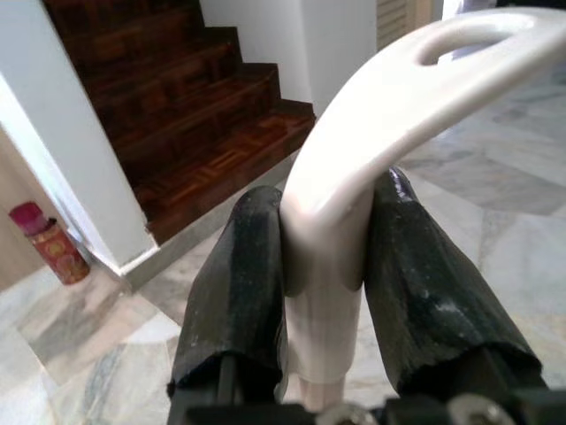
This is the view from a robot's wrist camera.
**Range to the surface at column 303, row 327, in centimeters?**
around 9.2 centimeters

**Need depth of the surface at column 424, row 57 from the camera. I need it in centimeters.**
around 6.5 centimeters

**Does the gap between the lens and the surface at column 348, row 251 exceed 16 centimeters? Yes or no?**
no

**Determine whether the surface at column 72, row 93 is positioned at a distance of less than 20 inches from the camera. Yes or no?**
no

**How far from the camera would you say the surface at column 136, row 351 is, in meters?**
around 0.977 meters

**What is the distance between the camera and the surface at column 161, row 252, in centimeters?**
around 119.0 centimeters

